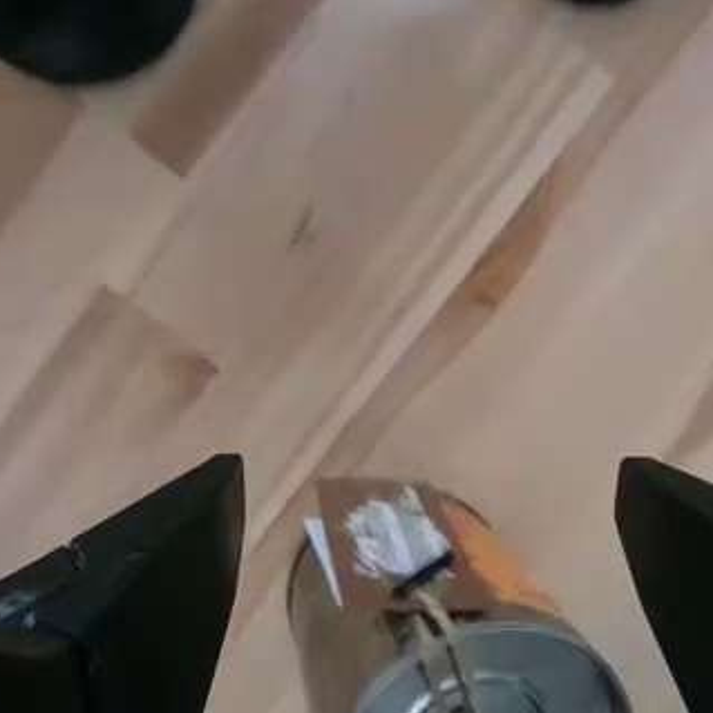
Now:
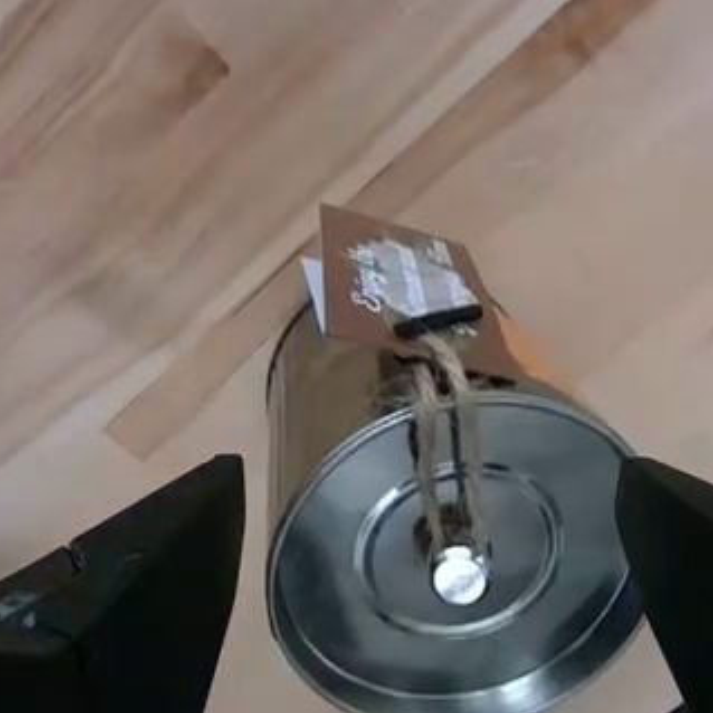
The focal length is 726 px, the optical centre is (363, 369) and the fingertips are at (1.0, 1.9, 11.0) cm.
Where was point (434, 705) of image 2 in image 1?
out of view
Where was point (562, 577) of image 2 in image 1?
out of view
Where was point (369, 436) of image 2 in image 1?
[389, 682]
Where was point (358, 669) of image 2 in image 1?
out of view
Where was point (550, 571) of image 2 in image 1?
out of view
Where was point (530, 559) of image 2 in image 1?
out of view
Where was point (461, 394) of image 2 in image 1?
[450, 633]
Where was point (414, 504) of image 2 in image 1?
out of view
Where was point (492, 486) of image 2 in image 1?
[489, 690]
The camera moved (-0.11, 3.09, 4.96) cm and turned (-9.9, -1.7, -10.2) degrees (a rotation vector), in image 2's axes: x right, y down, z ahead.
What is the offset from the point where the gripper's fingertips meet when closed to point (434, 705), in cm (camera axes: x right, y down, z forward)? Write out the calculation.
Same point in image 1: out of view, so can't triangulate
Estimated depth: about 15.4 cm
Right of the camera = (x - centre x) * depth / focal length = (434 - 363) * 15.4 / 726 = 1.5 cm
Down from the camera = (y - centre y) * depth / focal length = (705 - 369) * 15.4 / 726 = 7.1 cm
Offset = (right, down, depth) - fingertips = (1.5, 7.1, 15.4) - (1.0, 1.9, 11.0) = (0.5, 5.2, 4.4) cm
Between the fingers? no
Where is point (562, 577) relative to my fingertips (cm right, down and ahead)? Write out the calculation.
Same point in image 1: out of view, so can't triangulate
Estimated depth: about 14.7 cm
Right of the camera = (x - centre x) * depth / focal length = (562 - 363) * 14.7 / 726 = 4.0 cm
Down from the camera = (y - centre y) * depth / focal length = (577 - 369) * 14.7 / 726 = 4.2 cm
Offset = (right, down, depth) - fingertips = (4.0, 4.2, 14.7) - (1.0, 1.9, 11.0) = (3.0, 2.3, 3.7) cm
Between the fingers? no
